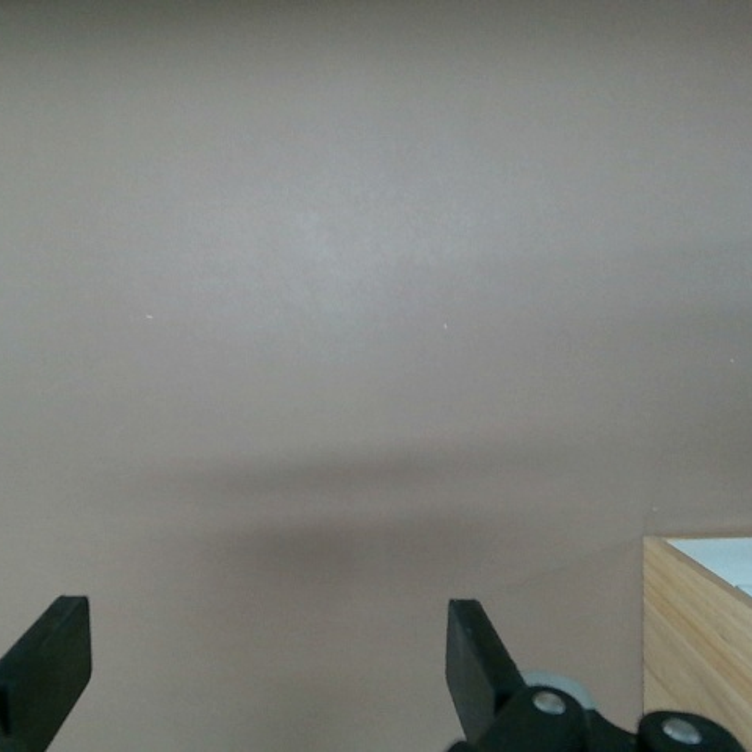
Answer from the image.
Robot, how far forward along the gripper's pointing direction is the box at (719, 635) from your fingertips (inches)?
10.7 inches
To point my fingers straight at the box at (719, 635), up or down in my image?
down
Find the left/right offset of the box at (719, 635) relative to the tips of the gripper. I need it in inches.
right 12.4 inches
